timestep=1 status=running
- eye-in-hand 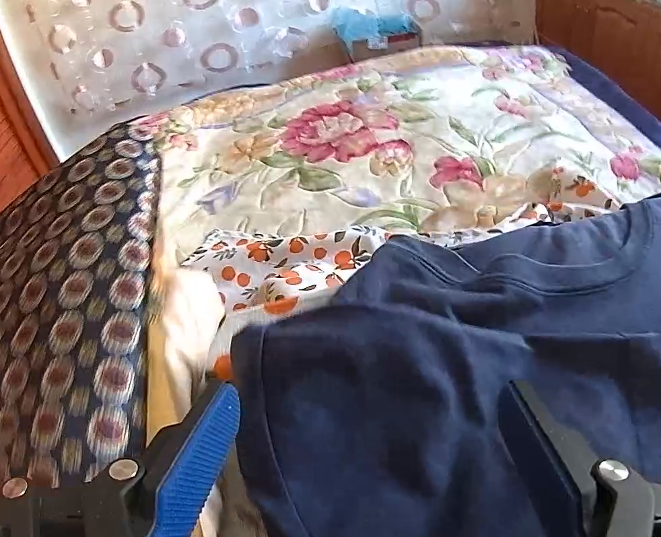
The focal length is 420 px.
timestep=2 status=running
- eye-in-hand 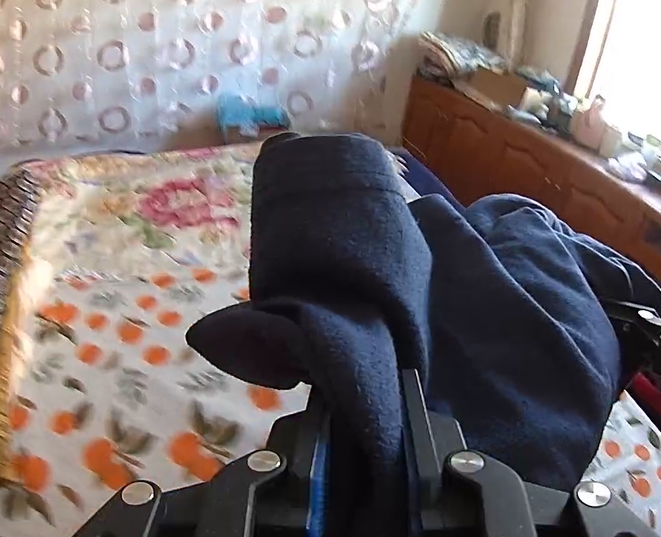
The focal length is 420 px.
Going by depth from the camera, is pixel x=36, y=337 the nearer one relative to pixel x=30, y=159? yes
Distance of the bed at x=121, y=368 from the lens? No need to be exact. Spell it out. twelve inches
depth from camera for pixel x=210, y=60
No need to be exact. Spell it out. sixty-seven inches
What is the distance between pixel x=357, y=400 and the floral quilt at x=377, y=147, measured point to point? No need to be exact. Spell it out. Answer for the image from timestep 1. twenty-seven inches
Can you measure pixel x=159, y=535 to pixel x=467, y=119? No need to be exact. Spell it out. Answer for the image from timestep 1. thirty-six inches
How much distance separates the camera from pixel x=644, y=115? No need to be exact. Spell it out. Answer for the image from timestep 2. fifty-three inches
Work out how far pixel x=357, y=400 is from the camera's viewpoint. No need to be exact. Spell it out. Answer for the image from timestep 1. six inches
